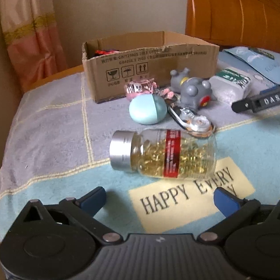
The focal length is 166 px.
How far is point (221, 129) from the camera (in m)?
0.216
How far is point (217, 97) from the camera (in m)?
0.257
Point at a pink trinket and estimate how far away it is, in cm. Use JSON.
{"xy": [137, 88], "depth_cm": 24.2}
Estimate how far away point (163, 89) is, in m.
0.282
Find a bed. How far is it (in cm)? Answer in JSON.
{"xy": [50, 138], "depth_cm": 19.5}
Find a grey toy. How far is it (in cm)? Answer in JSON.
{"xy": [189, 91], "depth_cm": 22.2}
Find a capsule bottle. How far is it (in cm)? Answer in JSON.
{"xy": [164, 153], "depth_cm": 13.8}
